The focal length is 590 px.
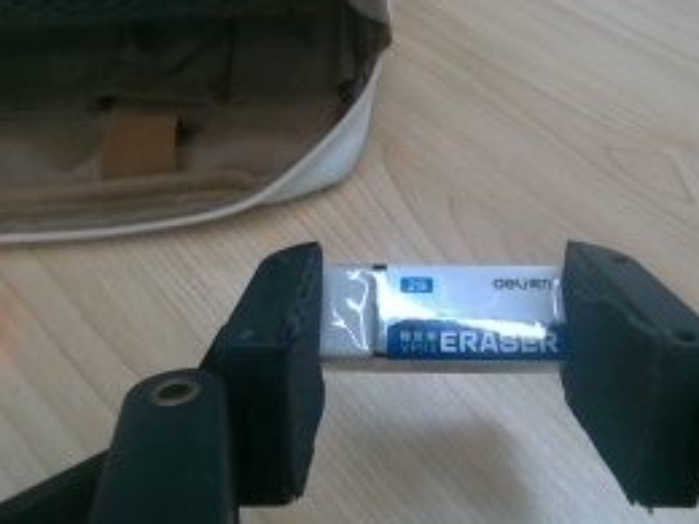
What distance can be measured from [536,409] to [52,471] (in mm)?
121

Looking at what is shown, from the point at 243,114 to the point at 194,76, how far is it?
2.7cm

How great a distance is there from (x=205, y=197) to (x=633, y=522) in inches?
5.59

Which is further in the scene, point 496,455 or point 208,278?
point 208,278

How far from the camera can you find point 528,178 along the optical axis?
17.8 cm

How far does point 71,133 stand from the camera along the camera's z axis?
0.202 m

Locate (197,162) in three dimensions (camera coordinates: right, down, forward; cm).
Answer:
(-4.7, -3.1, 18.7)

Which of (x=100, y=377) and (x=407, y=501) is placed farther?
(x=100, y=377)

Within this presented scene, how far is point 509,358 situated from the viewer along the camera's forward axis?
3.28 inches

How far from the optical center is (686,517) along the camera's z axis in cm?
12.7

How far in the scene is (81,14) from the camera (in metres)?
0.171

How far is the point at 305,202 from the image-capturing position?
0.183 meters

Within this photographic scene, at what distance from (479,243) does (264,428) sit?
11.1 cm

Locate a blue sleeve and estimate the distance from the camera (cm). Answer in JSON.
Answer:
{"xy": [442, 313], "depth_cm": 8.6}

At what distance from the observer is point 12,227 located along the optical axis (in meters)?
0.183

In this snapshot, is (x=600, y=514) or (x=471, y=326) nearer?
(x=471, y=326)

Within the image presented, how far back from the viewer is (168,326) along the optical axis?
16.7cm

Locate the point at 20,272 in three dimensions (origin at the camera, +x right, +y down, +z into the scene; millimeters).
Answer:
(-98, 3, 182)
